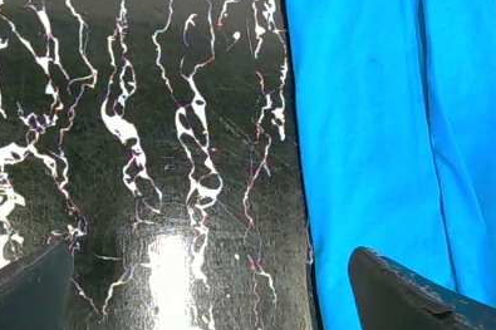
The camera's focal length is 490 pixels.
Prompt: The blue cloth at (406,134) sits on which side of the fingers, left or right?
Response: Right

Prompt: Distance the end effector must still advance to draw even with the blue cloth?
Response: 235 millimeters

